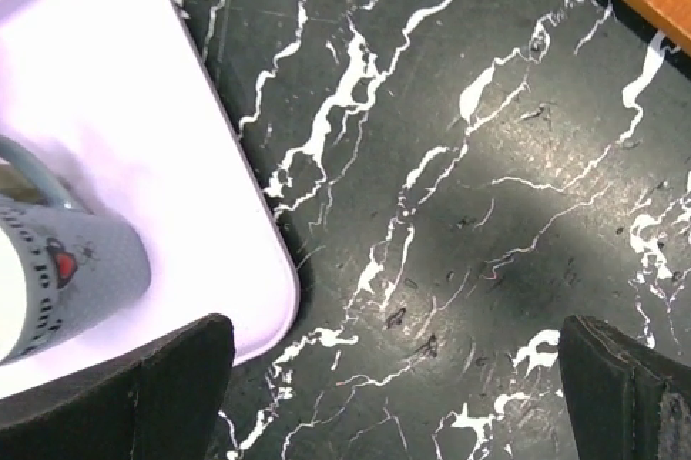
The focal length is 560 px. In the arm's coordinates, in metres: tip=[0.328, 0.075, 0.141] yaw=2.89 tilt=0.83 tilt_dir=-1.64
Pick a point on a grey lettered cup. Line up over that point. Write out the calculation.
Grey lettered cup: at (56, 267)
Spot straight below the gripper: (453, 278)
Error right in the picture ≈ -0.151 m
Error up in the picture ≈ 0.009 m
Picture right, in the arm's axes = (cos(yaw), sin(yaw)) = (cos(2.89), sin(2.89)) = (-0.969, 0.249)
Picture up, in the arm's axes = (-sin(yaw), cos(yaw)) = (-0.249, -0.969)
Move = error right × picture right + error up × picture up = -0.151 × (-0.969, 0.249) + 0.009 × (-0.249, -0.969) = (0.144, -0.046) m
New position = tip + move = (0.328, 0.075) + (0.144, -0.046) = (0.472, 0.029) m
Distance to move = √(0.144² + (-0.046)²) = 0.151 m
Lined up before the move (within 0.02 m)? 0.151 ≥ 0.02, so no
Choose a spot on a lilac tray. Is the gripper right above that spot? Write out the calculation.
Lilac tray: at (84, 60)
Spot straight below the gripper: (453, 278)
Error right in the picture ≈ -0.193 m
Error up in the picture ≈ 0.111 m
Picture right, in the arm's axes = (cos(yaw), sin(yaw)) = (cos(2.89), sin(2.89)) = (-0.969, 0.249)
Picture up, in the arm's axes = (-sin(yaw), cos(yaw)) = (-0.249, -0.969)
Move = error right × picture right + error up × picture up = -0.193 × (-0.969, 0.249) + 0.111 × (-0.249, -0.969) = (0.159, -0.156) m
New position = tip + move = (0.328, 0.075) + (0.159, -0.156) = (0.487, -0.081) m
Distance to move = √(0.159² + (-0.156)²) = 0.223 m
Lined up (within 0.02 m)? 0.223 ≥ 0.02, so no
